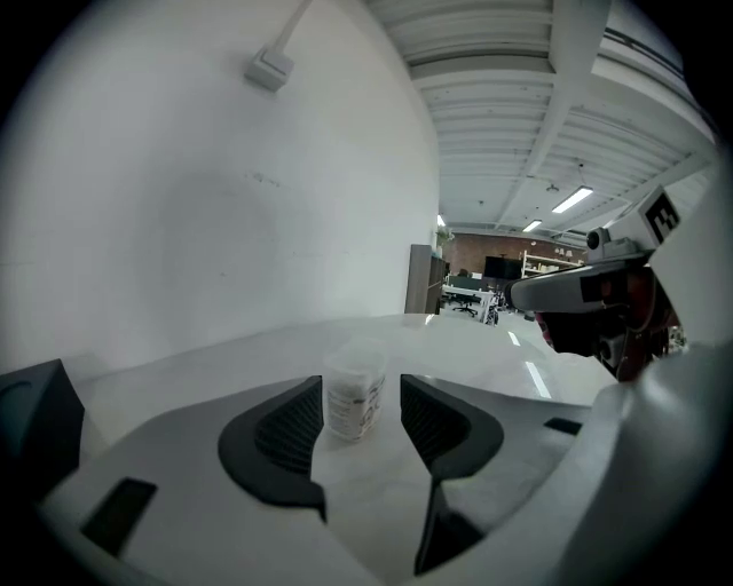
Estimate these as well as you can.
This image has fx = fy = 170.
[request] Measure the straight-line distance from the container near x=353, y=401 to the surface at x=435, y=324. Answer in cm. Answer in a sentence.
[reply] The container near x=353, y=401 and the surface at x=435, y=324 are 44.2 cm apart.
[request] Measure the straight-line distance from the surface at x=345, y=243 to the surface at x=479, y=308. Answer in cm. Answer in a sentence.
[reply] The surface at x=345, y=243 and the surface at x=479, y=308 are 451.1 cm apart.
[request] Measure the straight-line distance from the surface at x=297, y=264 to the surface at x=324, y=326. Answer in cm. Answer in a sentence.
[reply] The surface at x=297, y=264 and the surface at x=324, y=326 are 16.9 cm apart.
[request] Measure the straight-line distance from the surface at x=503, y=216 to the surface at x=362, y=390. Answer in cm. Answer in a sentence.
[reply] The surface at x=503, y=216 and the surface at x=362, y=390 are 512.7 cm apart.
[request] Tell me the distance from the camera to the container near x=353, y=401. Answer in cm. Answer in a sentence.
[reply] The container near x=353, y=401 has a depth from the camera of 11.9 cm.
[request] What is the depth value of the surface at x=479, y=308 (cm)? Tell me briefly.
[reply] The scene depth at the surface at x=479, y=308 is 391.5 cm.
